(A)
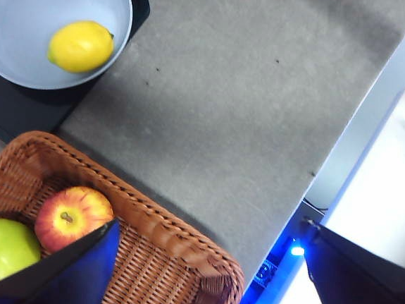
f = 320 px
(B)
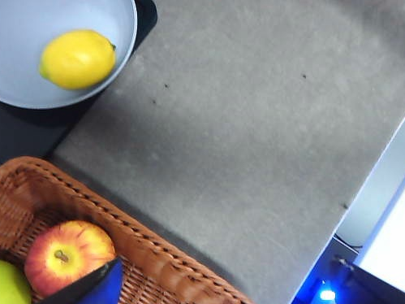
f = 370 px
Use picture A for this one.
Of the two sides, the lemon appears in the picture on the left.
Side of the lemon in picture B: left.
